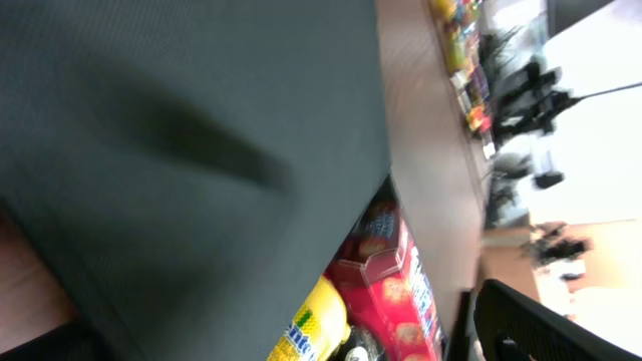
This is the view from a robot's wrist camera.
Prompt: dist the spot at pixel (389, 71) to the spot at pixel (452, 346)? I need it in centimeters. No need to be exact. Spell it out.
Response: forty-seven centimetres

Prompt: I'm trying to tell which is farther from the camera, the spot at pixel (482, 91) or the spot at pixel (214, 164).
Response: the spot at pixel (482, 91)

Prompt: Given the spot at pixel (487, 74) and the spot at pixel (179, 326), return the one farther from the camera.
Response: the spot at pixel (487, 74)

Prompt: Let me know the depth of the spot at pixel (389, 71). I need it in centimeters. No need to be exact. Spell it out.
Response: fifty-one centimetres

